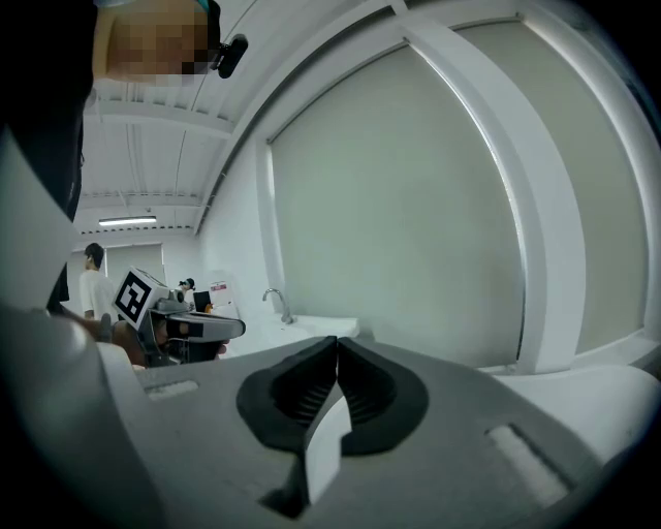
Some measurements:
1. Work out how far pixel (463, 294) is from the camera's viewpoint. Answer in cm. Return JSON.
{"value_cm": 60.3}
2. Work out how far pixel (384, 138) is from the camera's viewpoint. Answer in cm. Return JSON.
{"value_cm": 75.8}
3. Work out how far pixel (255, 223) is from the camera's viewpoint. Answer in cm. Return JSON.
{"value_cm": 134.1}
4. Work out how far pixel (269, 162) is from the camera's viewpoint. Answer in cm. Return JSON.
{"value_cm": 143.2}
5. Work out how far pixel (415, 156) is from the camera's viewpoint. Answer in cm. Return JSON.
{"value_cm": 67.7}
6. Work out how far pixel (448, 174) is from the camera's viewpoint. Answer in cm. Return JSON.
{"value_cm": 59.7}
